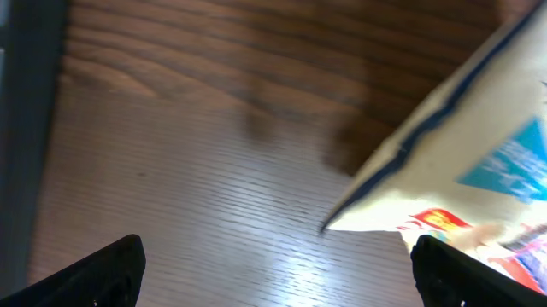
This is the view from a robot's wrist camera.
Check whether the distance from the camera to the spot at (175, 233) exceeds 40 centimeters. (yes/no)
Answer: No
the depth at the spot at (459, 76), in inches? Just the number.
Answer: 4.6
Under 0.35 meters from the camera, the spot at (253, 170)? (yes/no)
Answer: Yes
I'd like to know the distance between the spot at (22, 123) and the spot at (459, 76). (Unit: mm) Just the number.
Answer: 268
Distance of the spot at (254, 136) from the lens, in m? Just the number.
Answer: 0.178
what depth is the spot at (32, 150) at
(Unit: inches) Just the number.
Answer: 7.7
